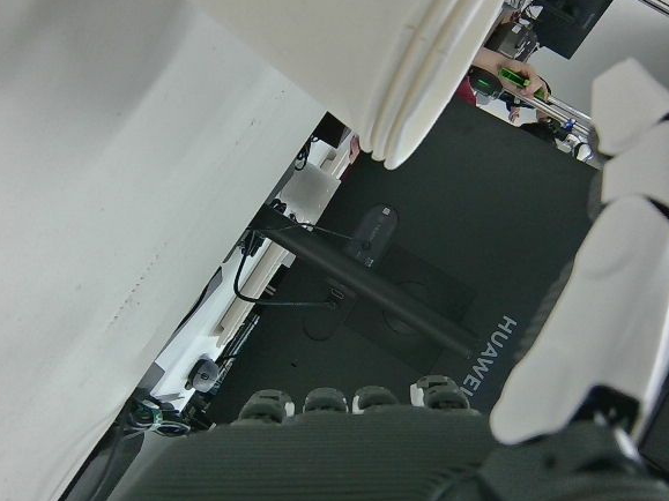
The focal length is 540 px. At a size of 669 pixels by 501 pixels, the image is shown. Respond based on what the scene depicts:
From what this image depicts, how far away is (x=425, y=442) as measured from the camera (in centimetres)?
9.3

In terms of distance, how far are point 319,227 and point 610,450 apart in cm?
62.1

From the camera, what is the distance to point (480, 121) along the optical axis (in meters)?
0.679

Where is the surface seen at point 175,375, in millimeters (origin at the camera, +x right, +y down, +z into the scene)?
(-275, 216, 917)

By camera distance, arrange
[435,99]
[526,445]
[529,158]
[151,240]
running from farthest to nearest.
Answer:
[529,158] > [151,240] > [435,99] > [526,445]

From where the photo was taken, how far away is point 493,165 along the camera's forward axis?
2.199ft

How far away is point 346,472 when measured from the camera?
85 mm

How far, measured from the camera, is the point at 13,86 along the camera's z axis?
17.6 cm

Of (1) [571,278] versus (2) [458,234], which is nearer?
(1) [571,278]

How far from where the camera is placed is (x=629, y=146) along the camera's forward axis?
0.089m

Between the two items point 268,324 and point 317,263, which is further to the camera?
point 268,324

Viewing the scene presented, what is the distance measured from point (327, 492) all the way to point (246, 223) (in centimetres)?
42.5

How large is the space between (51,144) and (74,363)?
0.174 metres

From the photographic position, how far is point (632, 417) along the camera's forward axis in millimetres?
73

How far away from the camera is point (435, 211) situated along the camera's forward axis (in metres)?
0.674

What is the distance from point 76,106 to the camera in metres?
0.208

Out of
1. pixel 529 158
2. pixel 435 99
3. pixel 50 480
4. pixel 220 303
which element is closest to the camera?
pixel 435 99

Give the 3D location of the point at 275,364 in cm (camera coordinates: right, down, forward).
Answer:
(-7.6, 14.7, 69.0)

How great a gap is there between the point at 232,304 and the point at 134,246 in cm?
66.5

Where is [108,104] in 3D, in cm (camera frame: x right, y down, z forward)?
(-9.5, -6.1, 22.5)

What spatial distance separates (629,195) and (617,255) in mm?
11

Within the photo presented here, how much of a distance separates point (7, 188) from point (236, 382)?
1.769ft
